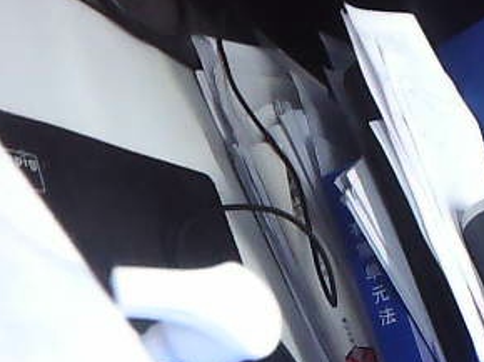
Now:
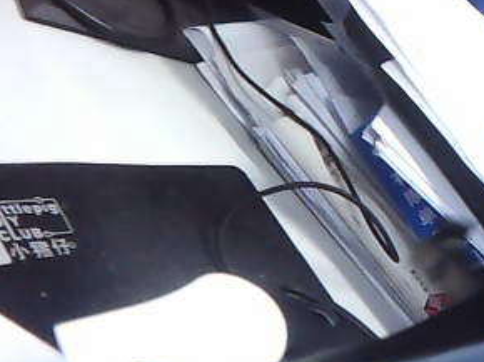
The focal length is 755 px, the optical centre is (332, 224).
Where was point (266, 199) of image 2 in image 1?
[227, 213]
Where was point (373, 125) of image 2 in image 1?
[347, 174]
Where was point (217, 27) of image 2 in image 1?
[224, 43]
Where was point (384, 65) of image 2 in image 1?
[372, 123]
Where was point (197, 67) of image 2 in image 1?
[195, 73]
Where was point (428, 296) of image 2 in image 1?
[352, 347]
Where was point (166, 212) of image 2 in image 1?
[134, 199]
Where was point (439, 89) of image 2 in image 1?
[415, 158]
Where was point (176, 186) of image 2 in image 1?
[149, 177]
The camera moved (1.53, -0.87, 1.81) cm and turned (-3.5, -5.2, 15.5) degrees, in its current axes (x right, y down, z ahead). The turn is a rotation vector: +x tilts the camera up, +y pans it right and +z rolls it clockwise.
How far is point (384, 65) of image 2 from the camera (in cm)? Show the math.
Same point in image 1: (372, 123)
Lens distortion: small
Without the rotation = (372, 123) rotated by (3.5, 5.2, -15.5) degrees = (406, 59)
Shift in x = 406 − 384 = 22 px
Pixels from centre = 406 − 332 = 74 px
Depth = (focal length × move right − pixels from centre × move ahead) ÷ shift = (755 × 1.53 − 74 × 1.81) ÷ 22 = (1155.15 − 133.94) ÷ 22 = 1021.21 ÷ 22 = 46.4 cm
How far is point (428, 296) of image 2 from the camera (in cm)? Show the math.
Same point in image 1: (352, 347)
Lens distortion: small
Without the rotation = (352, 347) rotated by (3.5, 5.2, -15.5) degrees = (446, 282)
Shift in x = 446 − 428 = 18 px
Pixels from centre = 446 − 332 = 114 px
Depth = (focal length × move right − pixels from centre × move ahead) ÷ shift = (755 × 1.53 − 114 × 1.81) ÷ 18 = (1155.15 − 206.34) ÷ 18 = 948.81 ÷ 18 = 52.7 cm
